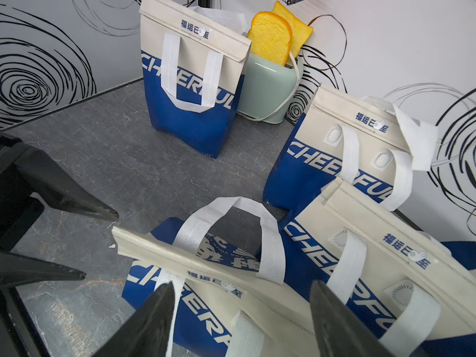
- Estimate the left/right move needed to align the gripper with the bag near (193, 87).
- 101 mm left
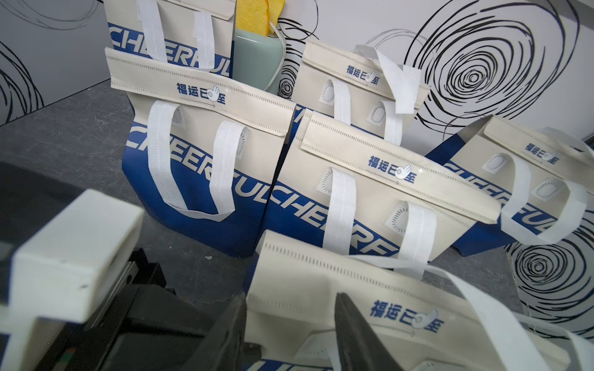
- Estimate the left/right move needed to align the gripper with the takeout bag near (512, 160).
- 347 mm right
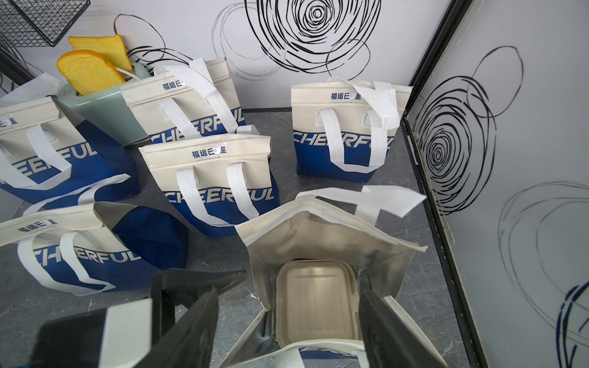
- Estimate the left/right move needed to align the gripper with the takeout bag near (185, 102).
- 207 mm left
